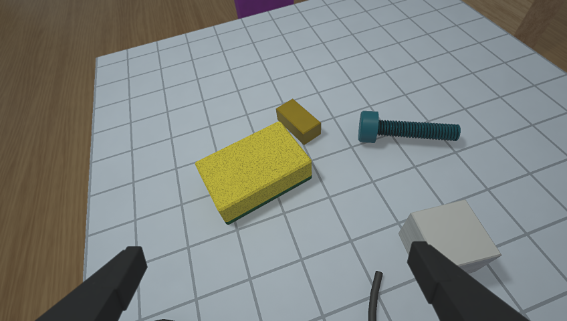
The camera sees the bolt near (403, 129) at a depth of 345 millimeters.
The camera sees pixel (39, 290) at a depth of 924 millimeters.
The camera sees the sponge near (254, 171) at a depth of 317 millimeters.
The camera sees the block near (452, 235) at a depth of 246 millimeters.
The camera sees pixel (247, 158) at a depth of 328 millimeters.
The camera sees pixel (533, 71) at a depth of 414 millimeters.
